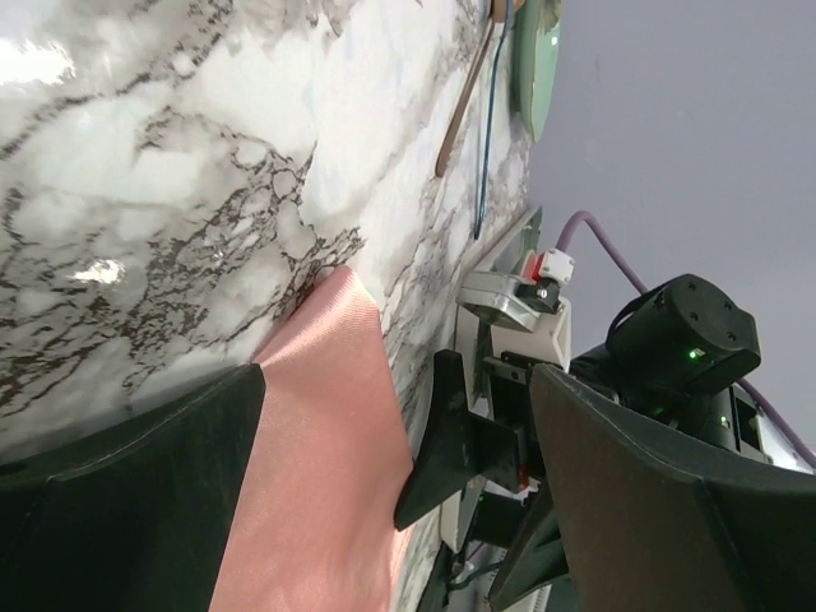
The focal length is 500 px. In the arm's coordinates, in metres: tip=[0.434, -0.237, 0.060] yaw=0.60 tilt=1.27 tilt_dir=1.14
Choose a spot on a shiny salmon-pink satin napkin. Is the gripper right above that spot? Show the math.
Shiny salmon-pink satin napkin: at (315, 545)
Spot straight below the gripper: (279, 355)
Error right in the picture ~ 0.016 m
Error up in the picture ~ -0.098 m
Picture right, in the arm's axes = (cos(yaw), sin(yaw)) = (cos(0.60), sin(0.60)) = (0.825, 0.565)
Picture up, in the arm's axes = (-sin(yaw), cos(yaw)) = (-0.565, 0.825)
Move = error right * picture right + error up * picture up = 0.016 * (0.825, 0.565) + (-0.098) * (-0.565, 0.825) = (0.069, -0.072) m
Goal = tip + move = (0.434, -0.237) + (0.069, -0.072) = (0.503, -0.309) m
Length of the move = sqrt(0.069**2 + (-0.072)**2) = 0.100 m
Lined up (within 0.02 m)? 0.100 >= 0.02, so no
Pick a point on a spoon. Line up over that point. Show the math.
Spoon: at (460, 114)
Spot straight below the gripper: (279, 355)
Error right in the picture ~ 0.215 m
Error up in the picture ~ 0.075 m
Picture right, in the arm's axes = (cos(yaw), sin(yaw)) = (cos(0.60), sin(0.60)) = (0.825, 0.565)
Picture up, in the arm's axes = (-sin(yaw), cos(yaw)) = (-0.565, 0.825)
Move = error right * picture right + error up * picture up = 0.215 * (0.825, 0.565) + 0.075 * (-0.565, 0.825) = (0.135, 0.183) m
Goal = tip + move = (0.434, -0.237) + (0.135, 0.183) = (0.569, -0.054) m
Length of the move = sqrt(0.135**2 + 0.183**2) = 0.227 m
Lined up before the move (within 0.02 m)? 0.227 >= 0.02, so no
